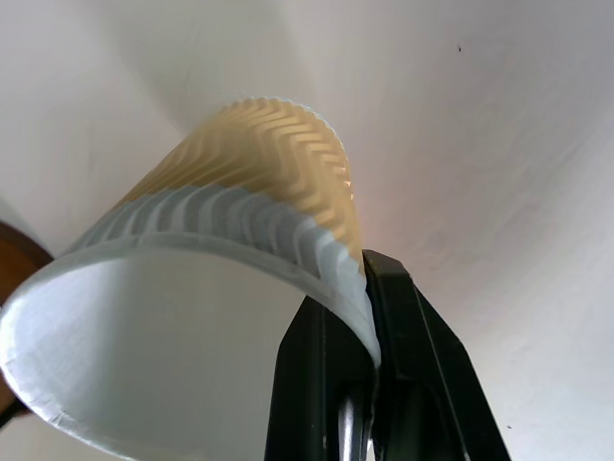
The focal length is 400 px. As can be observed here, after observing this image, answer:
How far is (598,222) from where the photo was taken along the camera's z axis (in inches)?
6.31

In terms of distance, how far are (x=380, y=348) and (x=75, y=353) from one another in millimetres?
64

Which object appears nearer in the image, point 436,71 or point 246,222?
point 246,222

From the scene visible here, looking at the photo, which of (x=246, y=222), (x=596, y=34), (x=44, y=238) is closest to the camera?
(x=246, y=222)

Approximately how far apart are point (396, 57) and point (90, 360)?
14.0cm

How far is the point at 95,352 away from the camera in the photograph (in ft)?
0.284

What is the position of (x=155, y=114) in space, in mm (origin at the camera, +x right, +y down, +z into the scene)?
(-63, -48, 163)

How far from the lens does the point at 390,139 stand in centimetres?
15.7

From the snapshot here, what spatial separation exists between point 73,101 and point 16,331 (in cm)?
12.7

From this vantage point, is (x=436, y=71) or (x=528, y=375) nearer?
(x=436, y=71)

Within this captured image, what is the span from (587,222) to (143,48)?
19.4 cm

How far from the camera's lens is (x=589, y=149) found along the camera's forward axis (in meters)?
0.153

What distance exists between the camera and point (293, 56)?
152mm

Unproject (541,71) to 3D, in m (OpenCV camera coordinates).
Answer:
(0.089, -0.060, 0.147)

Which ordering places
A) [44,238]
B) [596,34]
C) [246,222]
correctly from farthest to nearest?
[44,238], [596,34], [246,222]

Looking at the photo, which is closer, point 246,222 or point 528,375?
point 246,222

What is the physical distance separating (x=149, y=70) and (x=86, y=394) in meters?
0.125

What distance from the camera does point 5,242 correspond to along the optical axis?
0.178 metres

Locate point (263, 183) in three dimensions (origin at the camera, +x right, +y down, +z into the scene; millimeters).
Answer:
(-8, -8, 71)

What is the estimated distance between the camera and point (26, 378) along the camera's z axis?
0.072m

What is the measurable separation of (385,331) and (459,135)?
0.386 feet

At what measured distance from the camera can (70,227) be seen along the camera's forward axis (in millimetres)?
182

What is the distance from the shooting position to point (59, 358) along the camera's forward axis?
0.079 m
